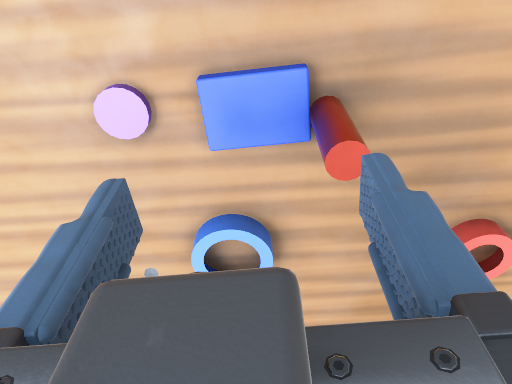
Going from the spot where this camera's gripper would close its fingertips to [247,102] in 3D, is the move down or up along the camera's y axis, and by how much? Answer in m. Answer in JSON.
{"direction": "up", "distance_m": 0.058}

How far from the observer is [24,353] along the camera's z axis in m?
0.07

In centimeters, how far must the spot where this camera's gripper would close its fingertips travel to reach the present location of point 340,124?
8.1

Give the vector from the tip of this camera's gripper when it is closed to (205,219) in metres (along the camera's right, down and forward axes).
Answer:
(-0.037, 0.021, 0.147)

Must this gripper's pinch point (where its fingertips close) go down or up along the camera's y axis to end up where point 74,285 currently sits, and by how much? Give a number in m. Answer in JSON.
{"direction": "down", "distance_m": 0.025}

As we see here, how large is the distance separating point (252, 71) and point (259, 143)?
0.156ft

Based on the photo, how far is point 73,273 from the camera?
0.11m

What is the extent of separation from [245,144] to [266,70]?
51 millimetres

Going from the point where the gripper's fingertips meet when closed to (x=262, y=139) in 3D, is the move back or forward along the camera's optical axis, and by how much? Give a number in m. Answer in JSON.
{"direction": "forward", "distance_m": 0.095}

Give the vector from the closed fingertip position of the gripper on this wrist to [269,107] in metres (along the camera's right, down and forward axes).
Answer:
(0.013, -0.055, 0.083)

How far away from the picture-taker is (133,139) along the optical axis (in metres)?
0.27

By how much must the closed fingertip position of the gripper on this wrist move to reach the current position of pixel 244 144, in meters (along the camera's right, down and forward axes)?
(-0.003, -0.033, 0.097)

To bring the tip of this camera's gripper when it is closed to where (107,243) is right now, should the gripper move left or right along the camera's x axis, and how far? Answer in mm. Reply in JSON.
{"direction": "left", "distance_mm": 48}

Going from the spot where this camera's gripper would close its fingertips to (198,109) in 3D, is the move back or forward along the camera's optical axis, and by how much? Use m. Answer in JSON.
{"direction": "forward", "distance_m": 0.096}

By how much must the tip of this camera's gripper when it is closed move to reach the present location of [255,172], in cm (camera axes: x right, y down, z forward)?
(0.4, -1.6, 12.3)

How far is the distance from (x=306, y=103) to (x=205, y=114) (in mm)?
65

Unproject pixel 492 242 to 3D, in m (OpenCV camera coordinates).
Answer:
(0.184, 0.039, 0.292)

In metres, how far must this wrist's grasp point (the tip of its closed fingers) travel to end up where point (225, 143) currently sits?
0.10

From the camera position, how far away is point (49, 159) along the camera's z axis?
27.5cm

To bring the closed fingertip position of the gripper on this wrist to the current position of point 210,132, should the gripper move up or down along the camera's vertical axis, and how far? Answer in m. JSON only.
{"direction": "up", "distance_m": 0.041}
